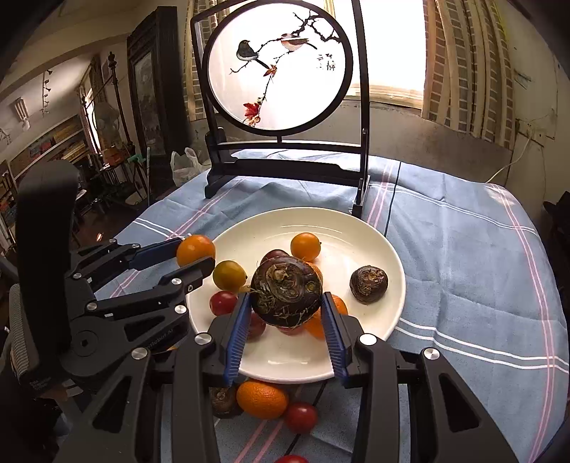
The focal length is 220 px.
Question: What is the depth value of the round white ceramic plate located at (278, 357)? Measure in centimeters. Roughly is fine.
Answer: 19 centimeters.

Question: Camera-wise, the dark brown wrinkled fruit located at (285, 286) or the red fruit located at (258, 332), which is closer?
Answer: The dark brown wrinkled fruit.

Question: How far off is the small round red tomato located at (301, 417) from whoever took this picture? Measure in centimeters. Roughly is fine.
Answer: 14 centimeters.

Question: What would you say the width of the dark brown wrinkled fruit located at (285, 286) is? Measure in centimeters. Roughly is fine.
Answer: 4 centimeters.

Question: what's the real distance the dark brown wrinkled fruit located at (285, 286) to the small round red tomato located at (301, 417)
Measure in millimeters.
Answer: 121 millimeters.

